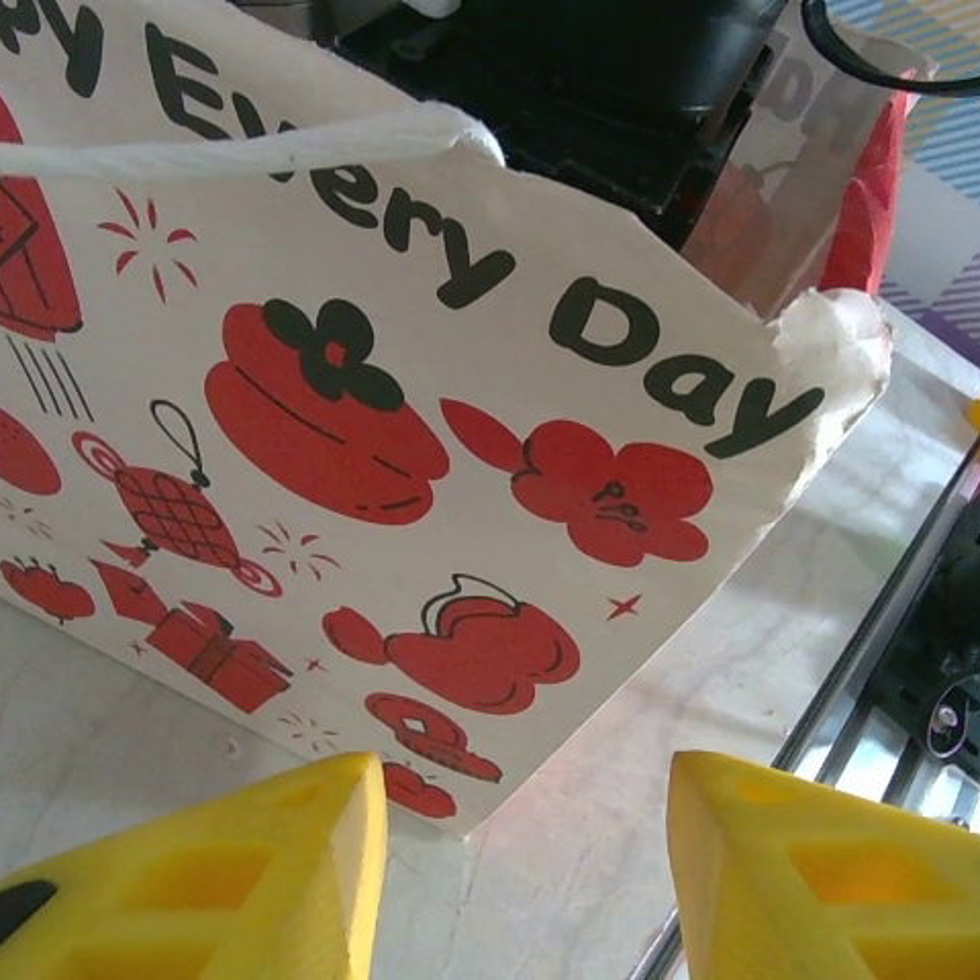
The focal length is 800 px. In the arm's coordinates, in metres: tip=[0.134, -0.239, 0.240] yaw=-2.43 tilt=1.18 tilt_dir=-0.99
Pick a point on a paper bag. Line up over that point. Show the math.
Paper bag: pixel (378, 450)
Where the gripper would land: below the picture
Gap right in the picture ≈ -0.021 m
Gap up in the picture ≈ 0.075 m
Picture right, in the arm's axes = (cos(yaw), sin(yaw)) = (cos(-2.43), sin(-2.43)) = (-0.757, -0.653)
Picture up, in the arm's axes = (-sin(yaw), cos(yaw)) = (0.653, -0.757)
Move = gap right * picture right + gap up * picture up = -0.021 * (-0.757, -0.653) + 0.075 * (0.653, -0.757) = (0.065, -0.043) m
Target = tip + move = (0.134, -0.239) + (0.065, -0.043) = (0.199, -0.282) m
Distance to move = sqrt(0.065^2 + (-0.043)^2) = 0.078 m
Lined up before moving (within 0.02 m)? 0.078 >= 0.02, so no
